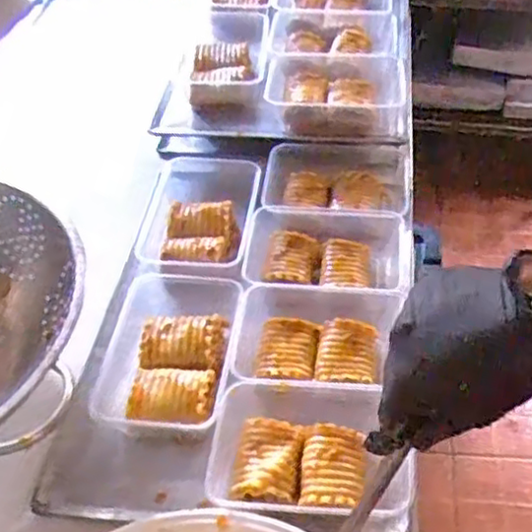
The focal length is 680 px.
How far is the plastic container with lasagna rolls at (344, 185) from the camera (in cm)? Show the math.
Endpoints: (265, 170), (410, 181)
True size ≈ 18.0 cm
Size in the image = √((410 - 265)² + (181 - 170)²) = 145 px
Depth = focal length × true size / size in the image = 680 × 18.0 / 145 = 84.4 cm
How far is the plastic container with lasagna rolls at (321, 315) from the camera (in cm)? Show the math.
Endpoints: (235, 331), (387, 338)
True size ≈ 15.7 cm
Size in the image = √((387 - 235)² + (338 - 331)²) = 152 px
Depth = focal length × true size / size in the image = 680 × 15.7 / 152 = 70.2 cm
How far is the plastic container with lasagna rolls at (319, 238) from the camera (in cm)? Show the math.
Endpoints: (246, 245), (411, 255)
True size ≈ 18.9 cm
Size in the image = √((411 - 246)² + (255 - 245)²) = 165 px
Depth = focal length × true size / size in the image = 680 × 18.9 / 165 = 77.9 cm
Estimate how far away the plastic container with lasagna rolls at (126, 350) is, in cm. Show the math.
Endpoints: (195, 276), (143, 435)
True size ≈ 16.8 cm
Size in the image = √((195 - 143)² + (435 - 276)²) = 167 px
Depth = focal length × true size / size in the image = 680 × 16.8 / 167 = 68.4 cm
